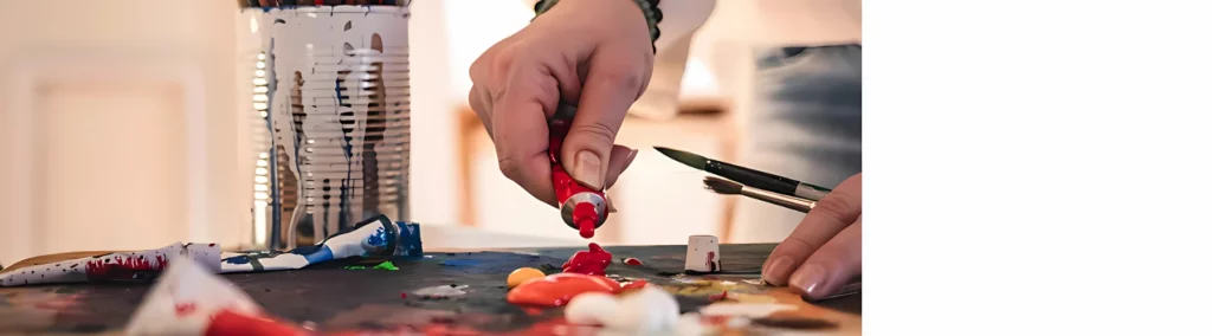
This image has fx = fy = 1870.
Operator: how long is the orange paint blob at [560, 289]
Measure in cm.
Robot: 5.0
Operator: Is the paintbrush at [747, 175] or the orange paint blob at [560, 289] the nearer one?
Robot: orange paint blob
Operator: What gripper opening do I need for the paintbrush at [747, 175]? Measure in cm.
Robot: 0.9
